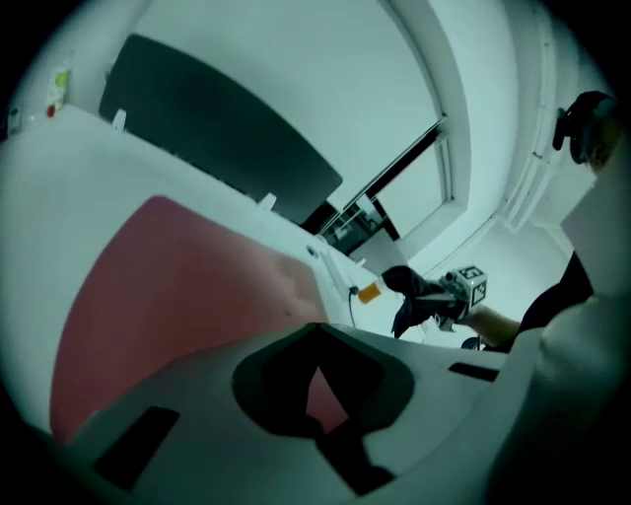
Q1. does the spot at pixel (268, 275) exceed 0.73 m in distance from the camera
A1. No

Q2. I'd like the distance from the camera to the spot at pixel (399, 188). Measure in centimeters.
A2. 87.2 cm

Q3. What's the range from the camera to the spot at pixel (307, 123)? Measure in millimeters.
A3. 460 mm

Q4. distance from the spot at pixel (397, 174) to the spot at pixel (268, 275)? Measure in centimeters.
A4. 94.6 cm

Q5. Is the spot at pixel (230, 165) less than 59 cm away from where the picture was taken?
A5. Yes

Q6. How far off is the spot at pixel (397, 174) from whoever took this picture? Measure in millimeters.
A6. 791 mm

